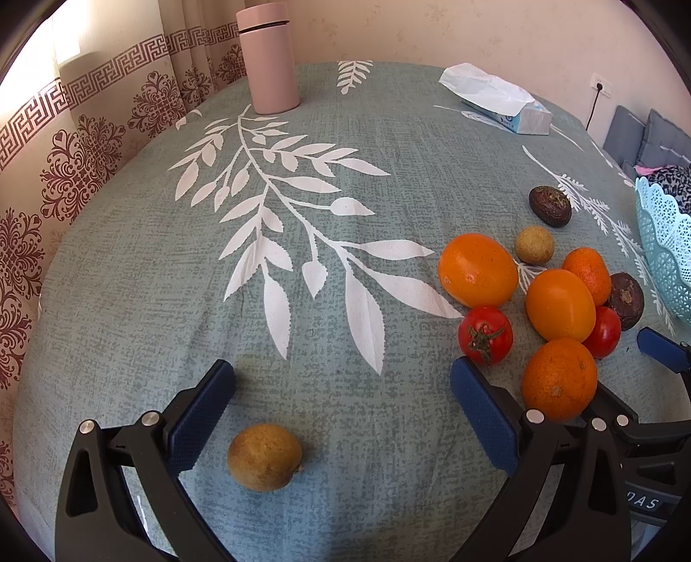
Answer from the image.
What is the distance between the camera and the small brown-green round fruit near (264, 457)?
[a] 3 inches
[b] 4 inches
a
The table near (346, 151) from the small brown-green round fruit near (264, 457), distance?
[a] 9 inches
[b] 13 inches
a
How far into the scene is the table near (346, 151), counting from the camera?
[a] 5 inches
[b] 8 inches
b
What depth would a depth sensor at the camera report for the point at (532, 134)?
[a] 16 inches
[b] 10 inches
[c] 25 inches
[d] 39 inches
b
